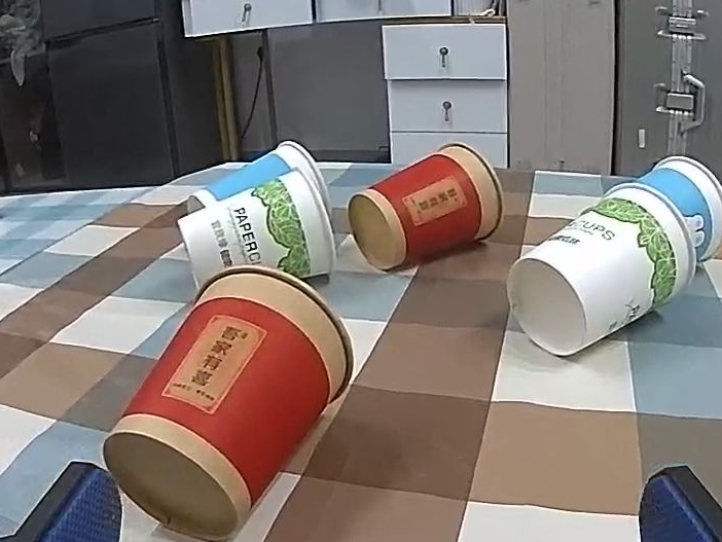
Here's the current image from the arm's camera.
A grasp on the large red paper cup located at (256, 361) requires a jaw opening of about 58 millimetres.
